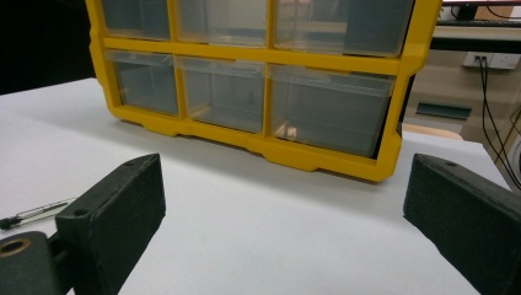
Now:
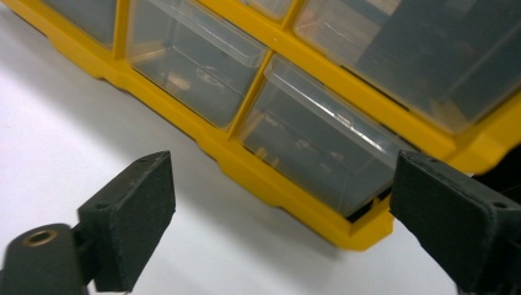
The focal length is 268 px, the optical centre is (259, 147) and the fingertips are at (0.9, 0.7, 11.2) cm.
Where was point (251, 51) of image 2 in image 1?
[256, 69]
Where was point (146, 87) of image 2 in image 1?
[204, 128]
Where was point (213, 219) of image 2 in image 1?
[274, 188]
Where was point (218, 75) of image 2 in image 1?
[247, 108]
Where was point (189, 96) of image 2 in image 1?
[231, 121]
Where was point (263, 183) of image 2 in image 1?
[300, 155]
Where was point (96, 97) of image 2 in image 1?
[176, 145]
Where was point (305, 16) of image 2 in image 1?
[279, 38]
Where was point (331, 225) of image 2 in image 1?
[358, 163]
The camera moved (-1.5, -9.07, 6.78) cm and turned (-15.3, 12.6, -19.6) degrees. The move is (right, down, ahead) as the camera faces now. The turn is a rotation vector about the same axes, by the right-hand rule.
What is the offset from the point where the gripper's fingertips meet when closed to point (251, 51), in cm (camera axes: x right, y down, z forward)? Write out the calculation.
Match in image 1: (256, 69)
Lens distortion: small
With the camera's turn undone = (256, 69) rotated by (15.3, -12.6, 19.6) degrees = (237, -25)
Shift in y = -25 − 51 = -76 px
Pixels from centre = -25 − 147 = -172 px
Depth = (focal length × move down − pixels from centre × move ahead) ÷ shift = (268 × (-9.07) − (-172) × 6.78) ÷ (-76) = (-2430.76 − (-1166.16)) ÷ (-76) = -1264.6 ÷ (-76) = 16.6 cm
Right of the camera = (x − centre x) × depth ÷ focal length = (251 − 259) × 16.6 ÷ 268 = -0.5 cm
Down from the camera = (y − centre y) × depth ÷ focal length = (51 − 147) × 16.6 ÷ 268 = -5.9 cm
Offset = (right, down, depth) − fingertips = (-0.5, -5.9, 16.6) − (0.9, 0.7, 11.2) = (-1.4, -6.6, 5.4) cm
Would closing now pinch that exact spot? no
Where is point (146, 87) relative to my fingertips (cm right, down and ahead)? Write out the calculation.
Match in image 1: (204, 128)
Lens distortion: small
With the camera's turn undone = (204, 128) rotated by (15.3, -12.6, 19.6) degrees = (158, 18)
Shift in y = 18 − 87 = -69 px
Pixels from centre = 18 − 147 = -129 px
Depth = (focal length × move down − pixels from centre × move ahead) ÷ shift = (268 × (-9.07) − (-129) × 6.78) ÷ (-69) = (-2430.76 − (-874.62)) ÷ (-69) = -1556.14 ÷ (-69) = 22.6 cm
Right of the camera = (x − centre x) × depth ÷ focal length = (146 − 259) × 22.6 ÷ 268 = -9.5 cm
Down from the camera = (y − centre y) × depth ÷ focal length = (87 − 147) × 22.6 ÷ 268 = -5.1 cm
Offset = (right, down, depth) − fingertips = (-9.5, -5.1, 22.6) − (0.9, 0.7, 11.2) = (-10.4, -5.8, 11.4) cm
Would closing now pinch that exact spot? no
